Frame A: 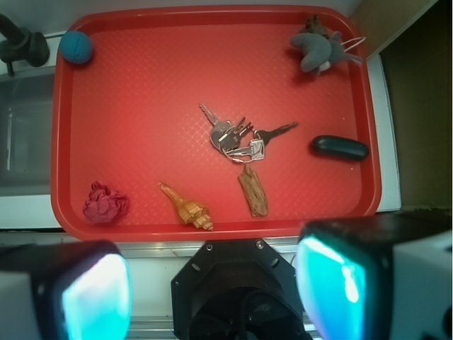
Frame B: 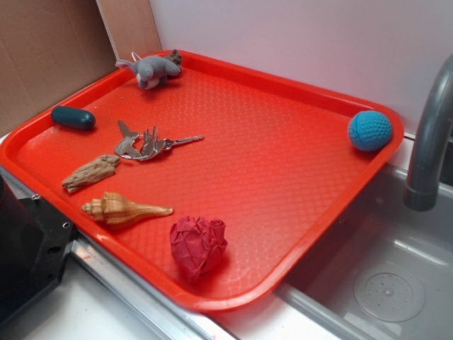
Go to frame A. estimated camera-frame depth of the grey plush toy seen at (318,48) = 267 millimetres
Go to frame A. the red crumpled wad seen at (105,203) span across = 45 millimetres
